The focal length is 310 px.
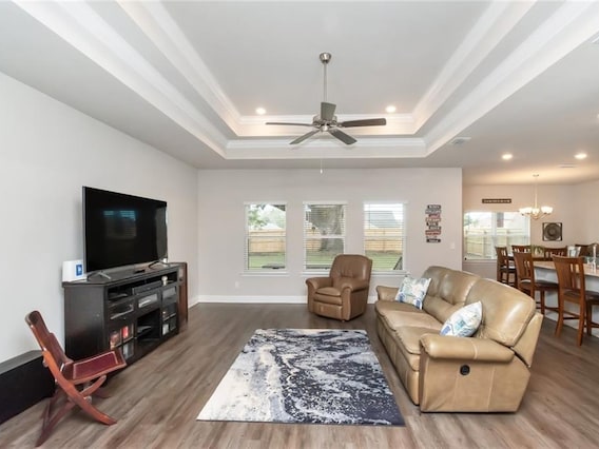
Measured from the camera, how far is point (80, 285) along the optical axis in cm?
308

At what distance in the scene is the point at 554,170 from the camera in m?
6.41

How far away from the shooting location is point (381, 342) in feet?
13.0

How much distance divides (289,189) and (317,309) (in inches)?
98.3

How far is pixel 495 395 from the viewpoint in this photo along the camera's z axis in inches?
93.7

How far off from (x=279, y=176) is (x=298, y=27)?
3.76m

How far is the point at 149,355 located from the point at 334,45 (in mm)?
3951

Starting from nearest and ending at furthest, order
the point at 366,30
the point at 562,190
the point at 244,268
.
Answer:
the point at 366,30 < the point at 244,268 < the point at 562,190

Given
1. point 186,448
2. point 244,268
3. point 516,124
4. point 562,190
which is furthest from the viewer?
point 562,190

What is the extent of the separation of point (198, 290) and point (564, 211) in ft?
32.4

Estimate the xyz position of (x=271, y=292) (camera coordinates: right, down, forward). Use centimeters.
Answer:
(-56, 138, 635)

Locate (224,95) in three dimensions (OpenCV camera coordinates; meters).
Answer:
(-0.98, -1.70, 4.13)

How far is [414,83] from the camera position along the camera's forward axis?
3721 millimetres

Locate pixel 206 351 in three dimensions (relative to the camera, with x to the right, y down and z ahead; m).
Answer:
(-1.13, 1.55, 3.83)

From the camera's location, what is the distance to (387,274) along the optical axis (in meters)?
6.17

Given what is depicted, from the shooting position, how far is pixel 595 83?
2618mm

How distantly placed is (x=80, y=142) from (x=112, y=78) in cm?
118

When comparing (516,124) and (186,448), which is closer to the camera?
(186,448)

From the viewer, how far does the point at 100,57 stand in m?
2.48

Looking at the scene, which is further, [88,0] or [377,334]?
[377,334]

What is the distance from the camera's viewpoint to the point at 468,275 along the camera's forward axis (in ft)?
11.2

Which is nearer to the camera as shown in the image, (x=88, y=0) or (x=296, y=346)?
(x=88, y=0)

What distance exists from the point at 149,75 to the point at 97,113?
35.4 inches
